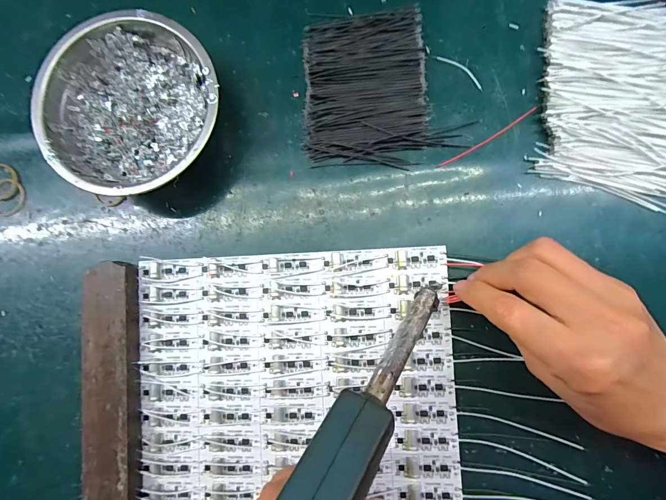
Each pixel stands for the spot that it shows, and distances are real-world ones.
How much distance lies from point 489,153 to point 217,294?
22.5cm

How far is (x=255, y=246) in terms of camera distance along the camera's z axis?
264mm

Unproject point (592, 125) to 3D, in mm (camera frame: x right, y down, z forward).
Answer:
(180, -86, 244)

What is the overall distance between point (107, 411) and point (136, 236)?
127 millimetres

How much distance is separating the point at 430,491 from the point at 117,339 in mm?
241

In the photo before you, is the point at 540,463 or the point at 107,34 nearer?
the point at 540,463

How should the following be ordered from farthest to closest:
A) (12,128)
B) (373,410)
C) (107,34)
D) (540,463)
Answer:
(12,128)
(107,34)
(540,463)
(373,410)

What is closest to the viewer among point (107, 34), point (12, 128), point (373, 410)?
point (373, 410)

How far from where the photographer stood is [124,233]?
270 millimetres

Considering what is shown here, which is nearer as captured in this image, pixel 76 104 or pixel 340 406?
pixel 340 406

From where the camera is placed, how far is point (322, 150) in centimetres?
26.4

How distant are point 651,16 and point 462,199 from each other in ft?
0.608

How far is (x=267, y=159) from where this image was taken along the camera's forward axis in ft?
0.889

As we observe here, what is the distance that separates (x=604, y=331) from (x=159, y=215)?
0.950 ft

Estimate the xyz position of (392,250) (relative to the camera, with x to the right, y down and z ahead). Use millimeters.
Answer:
(43, 1, 251)

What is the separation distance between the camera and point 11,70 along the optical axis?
0.290 m

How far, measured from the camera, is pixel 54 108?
24.8 cm

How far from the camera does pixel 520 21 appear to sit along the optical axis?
0.267 metres

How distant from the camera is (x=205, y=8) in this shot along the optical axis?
0.938 ft

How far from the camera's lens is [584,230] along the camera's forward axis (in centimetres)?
24.6

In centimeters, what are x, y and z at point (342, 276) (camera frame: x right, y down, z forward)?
(0.7, 2.0, 25.1)

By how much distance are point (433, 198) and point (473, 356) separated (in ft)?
0.381

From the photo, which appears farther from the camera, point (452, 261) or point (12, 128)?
point (12, 128)
